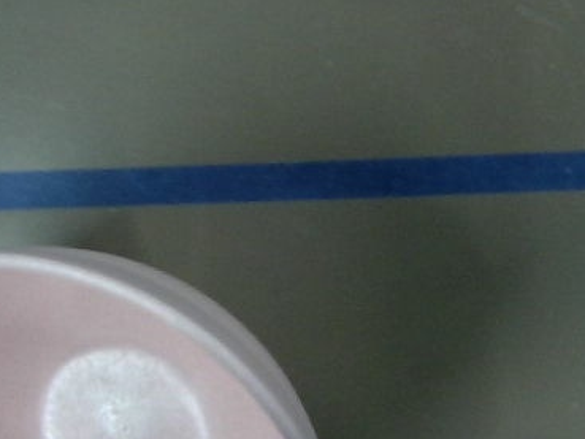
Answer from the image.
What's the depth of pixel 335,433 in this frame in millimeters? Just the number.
207
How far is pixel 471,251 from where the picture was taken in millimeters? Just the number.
199
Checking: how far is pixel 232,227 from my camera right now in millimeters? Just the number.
198
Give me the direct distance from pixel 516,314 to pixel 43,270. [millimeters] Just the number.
126
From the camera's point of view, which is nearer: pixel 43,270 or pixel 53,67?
pixel 43,270
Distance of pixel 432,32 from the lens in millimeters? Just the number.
189
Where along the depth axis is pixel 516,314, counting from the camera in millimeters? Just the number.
202
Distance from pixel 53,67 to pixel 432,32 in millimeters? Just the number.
97
